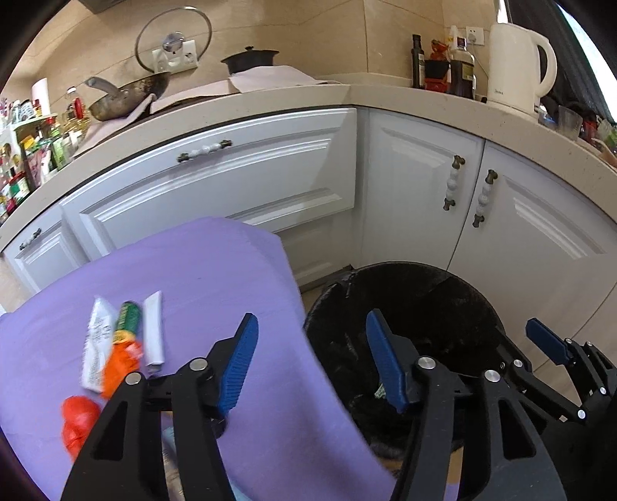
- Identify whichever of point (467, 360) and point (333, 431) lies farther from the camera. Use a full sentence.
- From the camera's viewpoint, the farther of point (467, 360) and point (333, 431) is point (467, 360).
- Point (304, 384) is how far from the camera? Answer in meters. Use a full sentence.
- The distance between the lens and point (304, 384) is 0.147 m.
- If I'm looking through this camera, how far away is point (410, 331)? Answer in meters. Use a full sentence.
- Relative to the camera, point (410, 331) sits at a depth of 0.384 m.
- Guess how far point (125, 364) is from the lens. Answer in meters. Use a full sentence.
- The depth at point (125, 364) is 0.122 m.
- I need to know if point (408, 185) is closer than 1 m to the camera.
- Yes.
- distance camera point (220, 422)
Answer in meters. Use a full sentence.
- Point (220, 422) has a depth from the camera of 0.121 m.
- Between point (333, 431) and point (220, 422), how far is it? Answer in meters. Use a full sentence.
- distance from point (220, 422) to point (333, 431) is roughly 0.075 m
